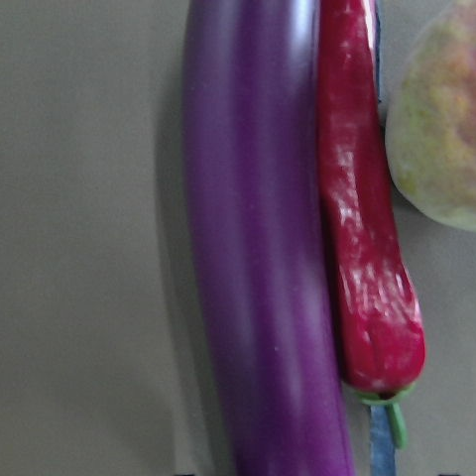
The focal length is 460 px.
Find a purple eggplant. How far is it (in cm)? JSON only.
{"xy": [250, 49], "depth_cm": 12.8}
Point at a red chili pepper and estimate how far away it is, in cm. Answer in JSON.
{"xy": [380, 317], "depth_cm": 14.1}
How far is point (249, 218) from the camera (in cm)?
12.9
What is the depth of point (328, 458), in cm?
13.4
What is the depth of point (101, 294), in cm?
16.0
